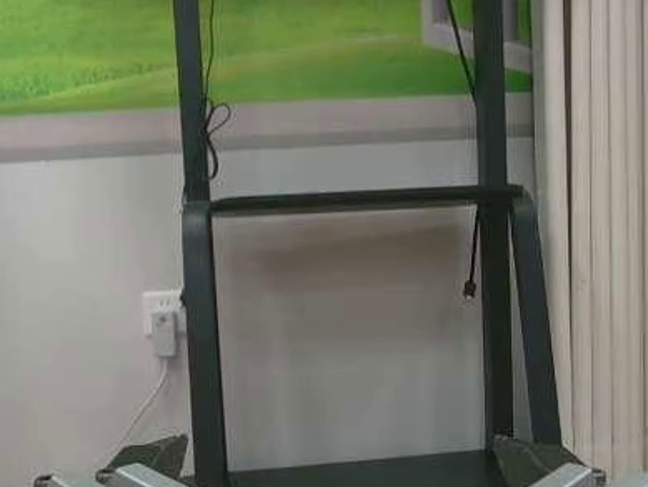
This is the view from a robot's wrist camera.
<question>what is distance of point (335,279) to the camera</question>
<answer>127 cm</answer>
<question>Please determine how far apart point (623,394) and point (335,279) are.</question>
<answer>56 cm</answer>
<question>Report the depth value at point (25,137).</question>
<answer>121 cm</answer>
<question>camera to point (0,227) distance pls</question>
<answer>121 cm</answer>
<question>Q: distance between point (25,137) and point (300,387)?</question>
<answer>70 cm</answer>
<question>Compute the norm of the vector from point (162,219) to point (0,227).</question>
<answer>30 cm</answer>
